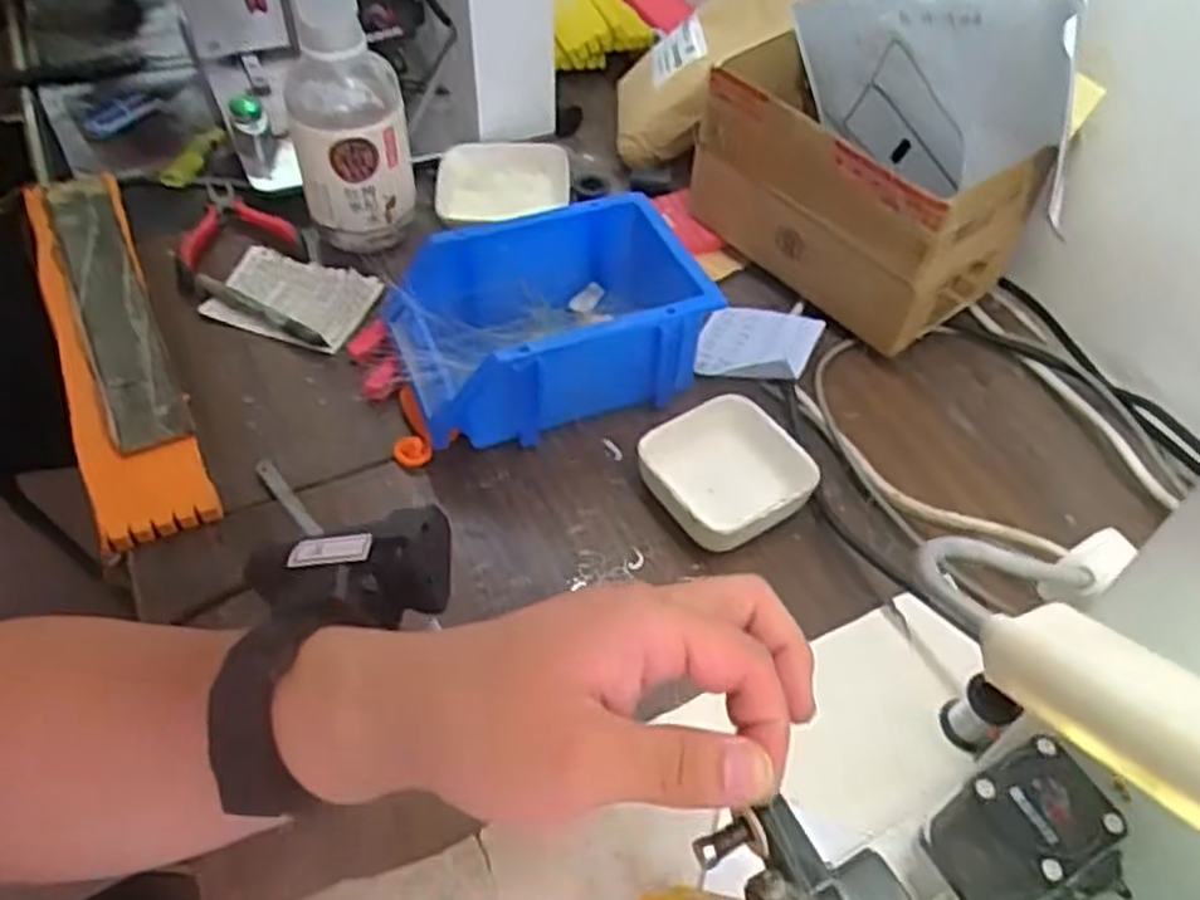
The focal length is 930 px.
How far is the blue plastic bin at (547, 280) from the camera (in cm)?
57.8
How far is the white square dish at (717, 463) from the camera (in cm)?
53.5
